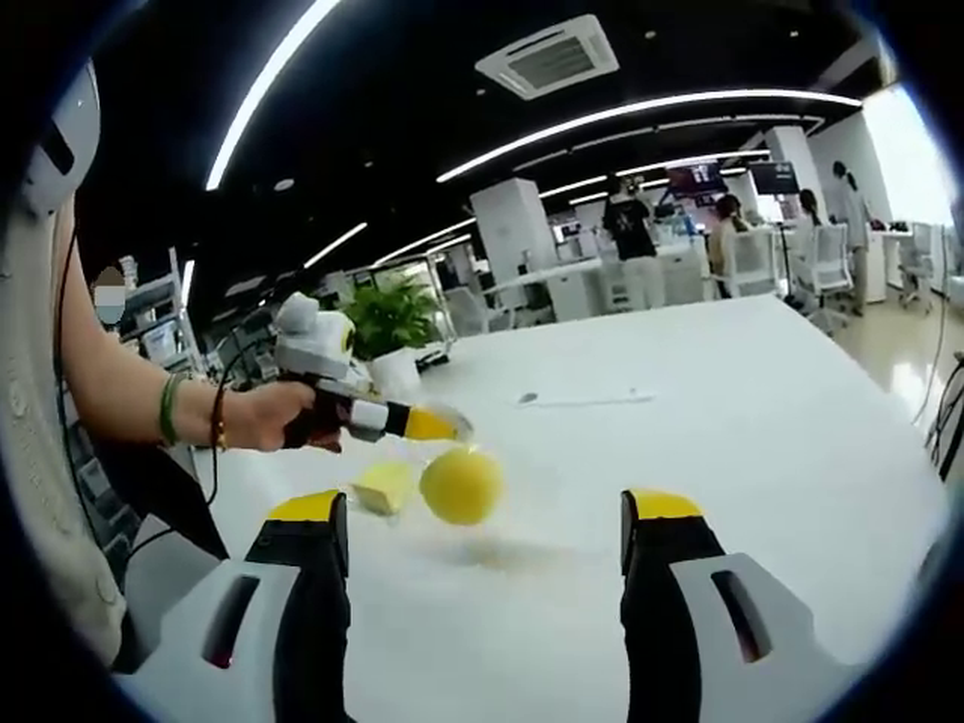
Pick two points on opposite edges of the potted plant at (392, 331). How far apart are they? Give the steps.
Physical span ≈ 30.2 cm
Edge pixels: (387, 287), (400, 391)
Span in the image = sqrt((400 - 387)^2 + (391 - 287)^2) = 105 px
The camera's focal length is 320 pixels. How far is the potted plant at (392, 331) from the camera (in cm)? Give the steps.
Distance from the camera = focal length * physical span / span in the image = 320 * 30.2 / 105 = 92.0 cm
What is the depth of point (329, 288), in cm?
574.4
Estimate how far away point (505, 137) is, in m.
3.441
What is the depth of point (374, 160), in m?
3.092
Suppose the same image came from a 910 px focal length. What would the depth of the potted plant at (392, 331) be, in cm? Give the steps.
Distance from the camera = focal length * physical span / span in the image = 910 * 30.2 / 105 = 261.7 cm
